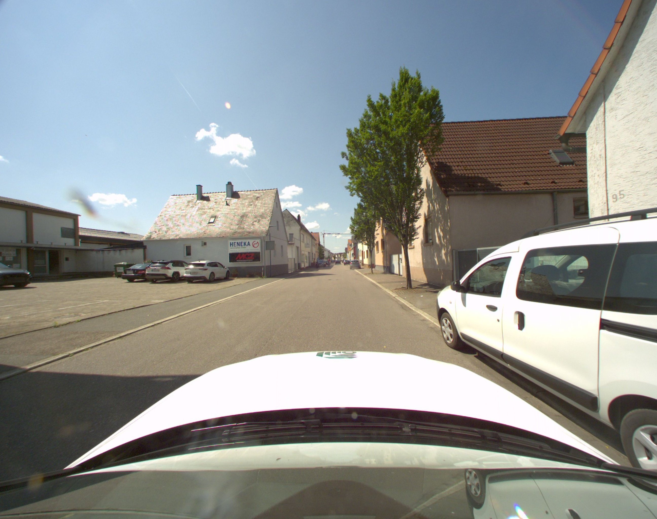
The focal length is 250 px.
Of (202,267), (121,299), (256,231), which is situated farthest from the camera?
(256,231)

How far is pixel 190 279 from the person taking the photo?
695 inches

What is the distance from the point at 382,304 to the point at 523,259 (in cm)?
572

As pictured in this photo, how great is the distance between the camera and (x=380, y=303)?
831 centimetres

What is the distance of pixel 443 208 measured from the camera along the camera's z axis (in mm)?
11326

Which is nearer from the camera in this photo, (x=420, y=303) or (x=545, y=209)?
(x=420, y=303)

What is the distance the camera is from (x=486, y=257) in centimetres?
330

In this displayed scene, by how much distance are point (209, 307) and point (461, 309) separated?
8.33 m

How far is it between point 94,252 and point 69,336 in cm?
2570

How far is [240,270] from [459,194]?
19.1 m

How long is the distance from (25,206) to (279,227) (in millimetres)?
20494

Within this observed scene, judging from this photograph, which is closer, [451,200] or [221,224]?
[451,200]

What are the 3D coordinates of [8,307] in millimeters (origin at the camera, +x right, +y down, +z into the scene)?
(-11605, 1736, 8805)

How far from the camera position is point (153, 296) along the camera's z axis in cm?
1175

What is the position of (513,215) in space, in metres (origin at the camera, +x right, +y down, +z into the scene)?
(7.84, -1.83, 10.67)

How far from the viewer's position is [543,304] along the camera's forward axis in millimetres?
2257

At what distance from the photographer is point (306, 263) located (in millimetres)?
48608

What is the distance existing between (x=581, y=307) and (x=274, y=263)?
2457cm

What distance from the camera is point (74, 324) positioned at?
20.9 feet

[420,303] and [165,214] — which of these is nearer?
[420,303]

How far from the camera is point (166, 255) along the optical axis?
2365 centimetres

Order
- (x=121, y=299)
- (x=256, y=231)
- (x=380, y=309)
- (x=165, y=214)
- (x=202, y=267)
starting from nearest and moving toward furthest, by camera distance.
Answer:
(x=380, y=309) < (x=121, y=299) < (x=202, y=267) < (x=256, y=231) < (x=165, y=214)

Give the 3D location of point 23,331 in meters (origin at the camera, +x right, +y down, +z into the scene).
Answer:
(-7.16, 1.68, 5.69)
